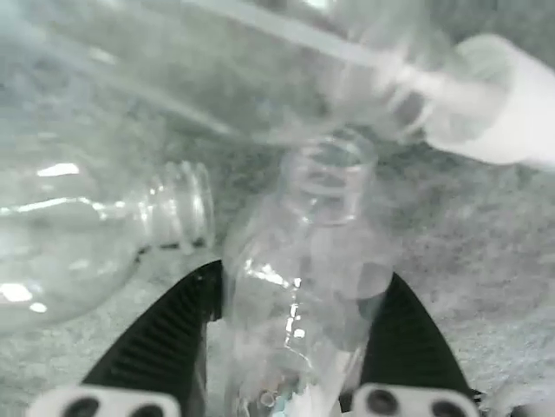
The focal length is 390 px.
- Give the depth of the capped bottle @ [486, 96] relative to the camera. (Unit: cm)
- 8.4 cm.
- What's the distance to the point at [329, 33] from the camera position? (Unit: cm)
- About 8.0 cm.
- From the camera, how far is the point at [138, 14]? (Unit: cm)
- Approximately 7.5 cm.
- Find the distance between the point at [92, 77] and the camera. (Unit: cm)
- Depth: 8.2 cm.
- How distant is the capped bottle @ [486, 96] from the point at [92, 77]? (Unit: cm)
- I'd say 8.3 cm.
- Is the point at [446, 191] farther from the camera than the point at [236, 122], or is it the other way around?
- The point at [446, 191] is more distant.
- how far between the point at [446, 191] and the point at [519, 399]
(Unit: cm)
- Roughly 20.6 cm in a straight line.
